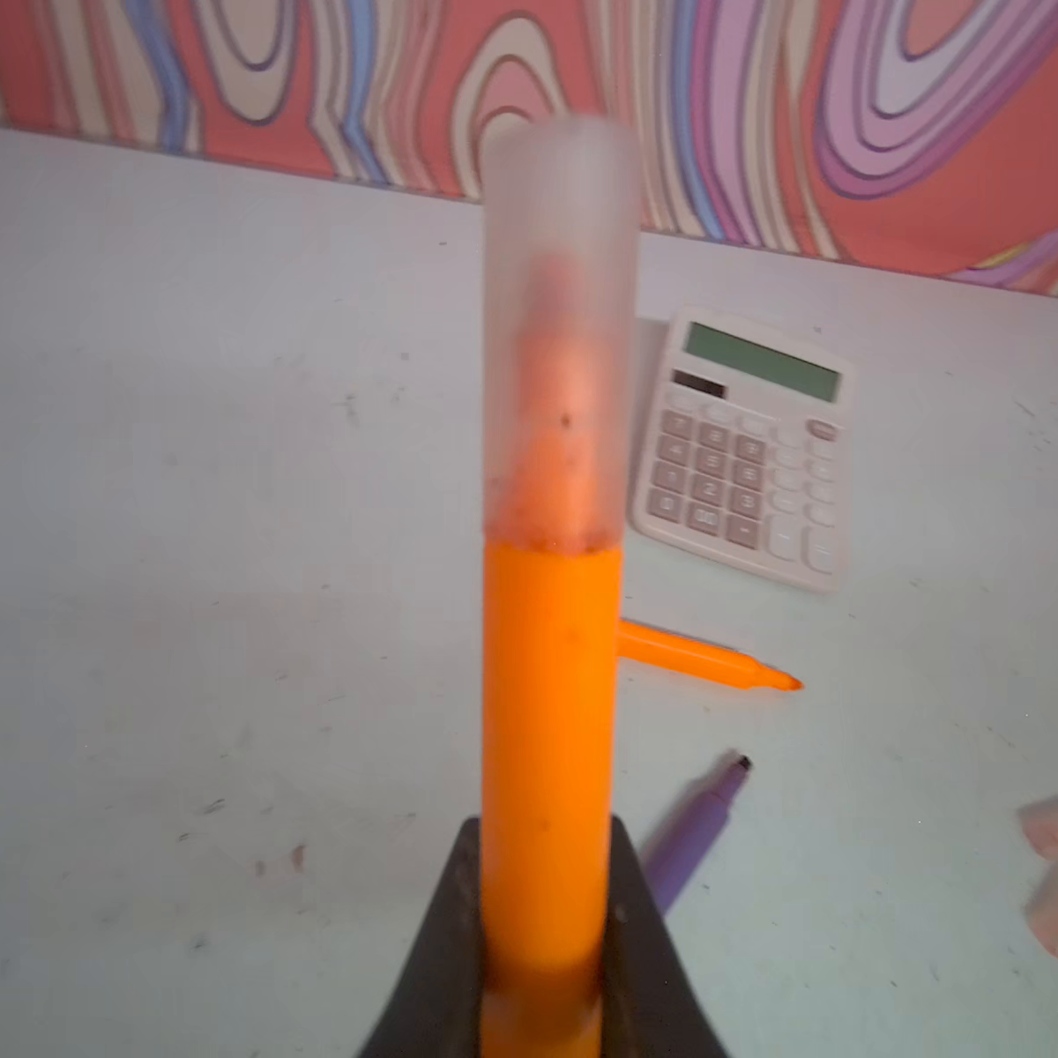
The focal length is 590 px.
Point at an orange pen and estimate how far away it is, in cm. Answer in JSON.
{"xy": [555, 843], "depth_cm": 6.1}
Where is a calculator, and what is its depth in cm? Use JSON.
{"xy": [742, 482], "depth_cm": 32.4}
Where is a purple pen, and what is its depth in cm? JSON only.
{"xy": [689, 831], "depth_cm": 23.1}
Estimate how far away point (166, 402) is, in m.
0.297
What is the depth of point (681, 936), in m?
0.219
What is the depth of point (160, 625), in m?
0.239
